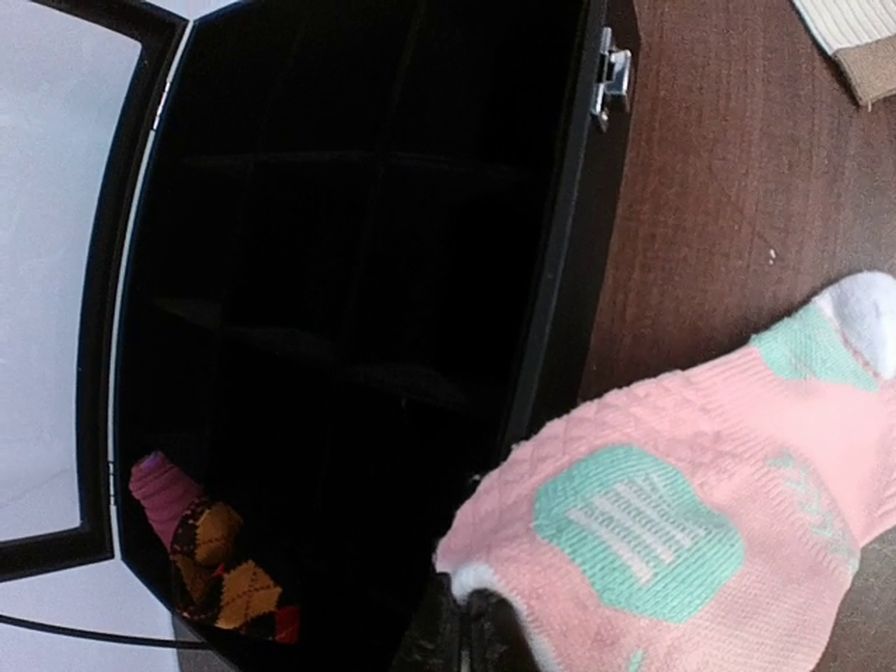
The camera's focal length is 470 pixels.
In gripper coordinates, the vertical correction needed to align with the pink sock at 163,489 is 3 inches down.
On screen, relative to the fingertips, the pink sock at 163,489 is higher.
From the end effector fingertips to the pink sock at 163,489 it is 9 inches.
